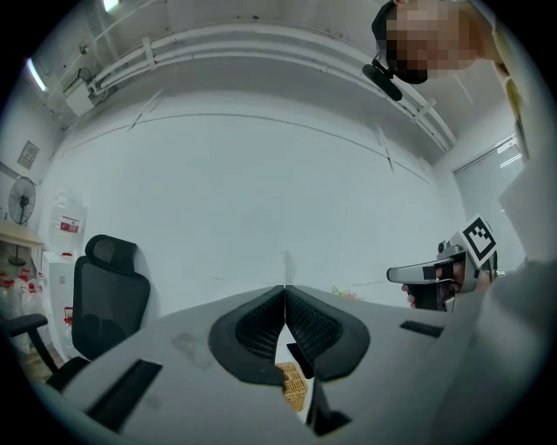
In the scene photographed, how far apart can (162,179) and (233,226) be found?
55.1 centimetres

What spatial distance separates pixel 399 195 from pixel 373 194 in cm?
37.0

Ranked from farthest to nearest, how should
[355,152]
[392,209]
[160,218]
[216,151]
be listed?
[355,152]
[392,209]
[216,151]
[160,218]

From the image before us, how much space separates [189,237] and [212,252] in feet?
0.476

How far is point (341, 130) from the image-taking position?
3.172 ft

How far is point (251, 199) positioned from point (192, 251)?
392mm

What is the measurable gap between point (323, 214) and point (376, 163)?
0.788 m

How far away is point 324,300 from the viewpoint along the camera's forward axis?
79 mm

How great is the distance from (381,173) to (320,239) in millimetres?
864

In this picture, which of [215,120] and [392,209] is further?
[392,209]

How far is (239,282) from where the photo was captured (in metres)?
0.560

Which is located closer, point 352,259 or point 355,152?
point 352,259

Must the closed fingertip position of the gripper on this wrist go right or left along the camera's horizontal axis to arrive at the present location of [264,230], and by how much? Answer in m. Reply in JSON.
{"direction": "left", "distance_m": 0.090}

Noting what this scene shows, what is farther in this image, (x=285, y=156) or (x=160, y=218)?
(x=285, y=156)

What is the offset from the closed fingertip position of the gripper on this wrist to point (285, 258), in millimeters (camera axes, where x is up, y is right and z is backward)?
(-127, 17, -516)

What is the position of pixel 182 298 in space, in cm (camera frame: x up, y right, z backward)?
(-36.8, -46.9, -48.7)

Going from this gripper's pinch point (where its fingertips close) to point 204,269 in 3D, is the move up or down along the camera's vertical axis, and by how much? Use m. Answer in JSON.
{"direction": "down", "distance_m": 0.174}

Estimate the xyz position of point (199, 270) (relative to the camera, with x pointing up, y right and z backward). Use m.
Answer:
(-0.232, -0.381, -0.541)

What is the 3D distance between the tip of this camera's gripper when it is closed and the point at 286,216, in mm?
578

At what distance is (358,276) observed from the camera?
0.659 meters

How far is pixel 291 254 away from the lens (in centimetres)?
63.7

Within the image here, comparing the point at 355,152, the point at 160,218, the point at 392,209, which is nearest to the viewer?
the point at 160,218

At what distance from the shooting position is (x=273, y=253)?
2.046 feet

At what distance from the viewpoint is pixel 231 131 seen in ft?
2.514

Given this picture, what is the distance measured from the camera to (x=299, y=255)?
64.0 cm

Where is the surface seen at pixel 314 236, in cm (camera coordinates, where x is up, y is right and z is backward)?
(-8.1, 18.0, -68.1)

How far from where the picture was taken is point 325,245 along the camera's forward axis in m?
0.678
